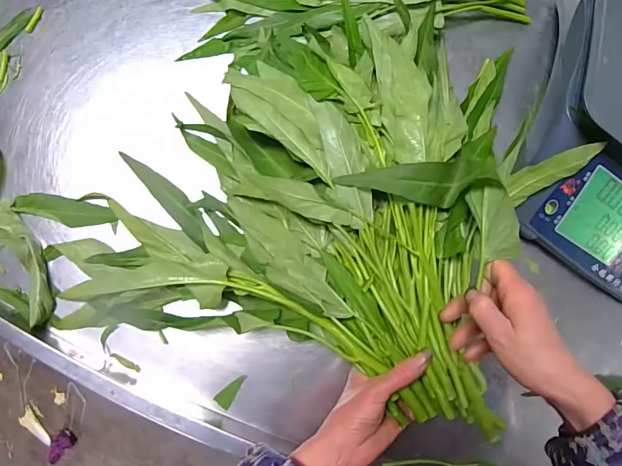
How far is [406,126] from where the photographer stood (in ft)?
1.20

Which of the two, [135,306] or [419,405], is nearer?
[419,405]

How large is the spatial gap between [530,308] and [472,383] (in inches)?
4.02

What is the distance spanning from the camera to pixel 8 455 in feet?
3.50

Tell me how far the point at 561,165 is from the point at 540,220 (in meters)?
0.07

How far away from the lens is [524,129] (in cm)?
44.7

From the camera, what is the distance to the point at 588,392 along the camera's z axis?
0.844ft

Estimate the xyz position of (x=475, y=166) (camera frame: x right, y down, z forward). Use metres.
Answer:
(0.142, -0.058, 0.362)

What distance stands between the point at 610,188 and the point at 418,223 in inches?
8.57

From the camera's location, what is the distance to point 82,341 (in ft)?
1.35

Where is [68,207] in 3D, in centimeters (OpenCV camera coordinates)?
(-25.9, -3.0, 42.7)

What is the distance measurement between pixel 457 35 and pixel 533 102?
11.9 cm

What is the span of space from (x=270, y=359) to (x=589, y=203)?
36.4 cm

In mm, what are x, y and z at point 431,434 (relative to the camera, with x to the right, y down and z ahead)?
(138, 221, 443)

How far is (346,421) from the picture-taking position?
13.30 inches

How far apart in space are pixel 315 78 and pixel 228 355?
0.28 metres

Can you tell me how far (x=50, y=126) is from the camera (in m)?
0.44

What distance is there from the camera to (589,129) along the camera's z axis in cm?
35.4

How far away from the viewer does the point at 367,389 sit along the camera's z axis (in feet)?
1.13
